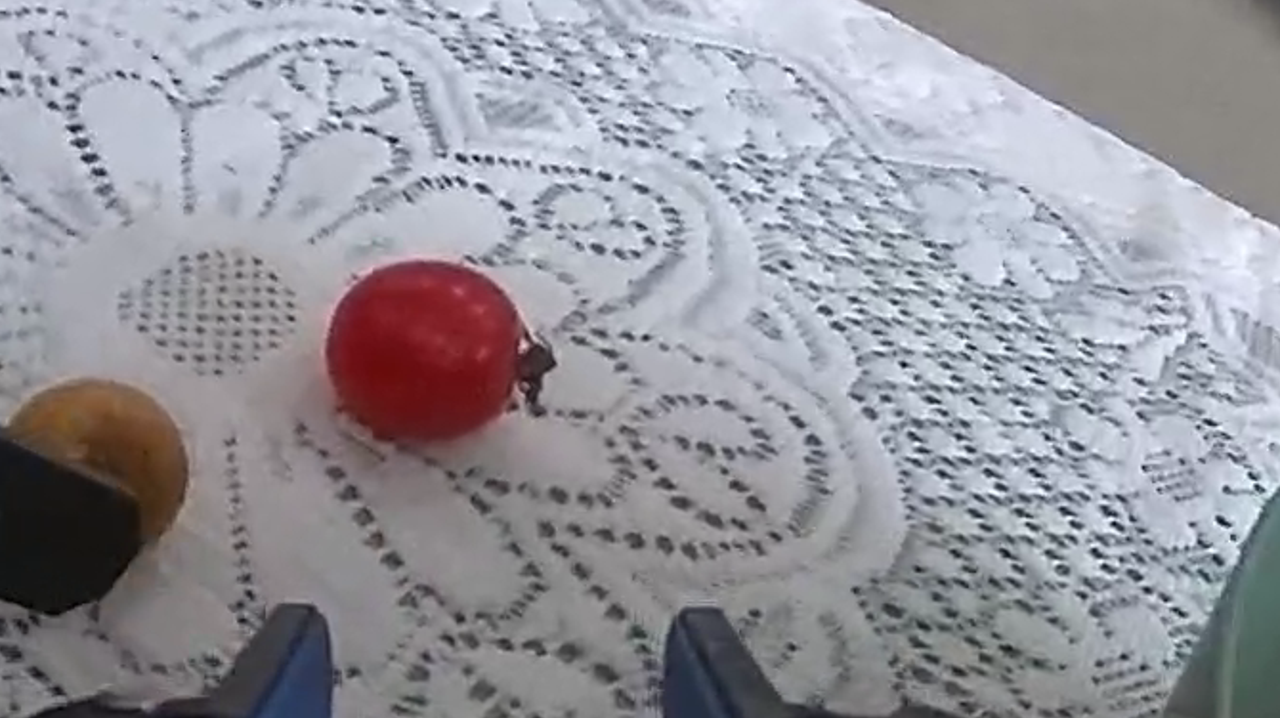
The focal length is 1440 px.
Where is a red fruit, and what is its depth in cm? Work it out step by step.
Location: (425, 346)
Endpoints: (336, 397), (512, 305)
Apparent size = √((512 - 336)² + (397 - 305)²) = 199 px
Actual size ≈ 3.3 cm
Distance from the camera = focal length × actual size / apparent size = 1440 × 3.3 / 199 = 23.9 cm
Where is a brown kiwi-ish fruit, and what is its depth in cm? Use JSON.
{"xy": [96, 424], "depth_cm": 18.8}
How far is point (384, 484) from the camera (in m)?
0.234
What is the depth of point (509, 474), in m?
0.244
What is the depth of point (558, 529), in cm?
23.7
